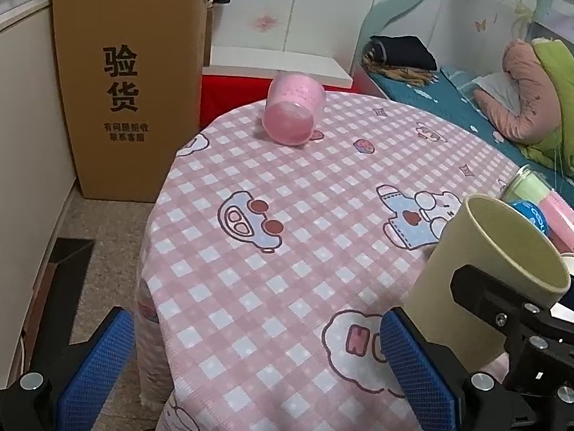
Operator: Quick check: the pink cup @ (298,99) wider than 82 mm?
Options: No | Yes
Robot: No
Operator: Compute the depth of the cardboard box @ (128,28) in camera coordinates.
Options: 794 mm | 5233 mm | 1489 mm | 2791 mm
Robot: 794 mm
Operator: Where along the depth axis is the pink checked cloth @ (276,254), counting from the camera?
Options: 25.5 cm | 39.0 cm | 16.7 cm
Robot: 25.5 cm
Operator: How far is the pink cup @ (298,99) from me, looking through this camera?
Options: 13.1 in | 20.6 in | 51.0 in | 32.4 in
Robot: 13.1 in
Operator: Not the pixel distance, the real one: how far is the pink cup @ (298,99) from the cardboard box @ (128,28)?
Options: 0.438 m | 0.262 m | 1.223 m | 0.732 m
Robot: 0.732 m
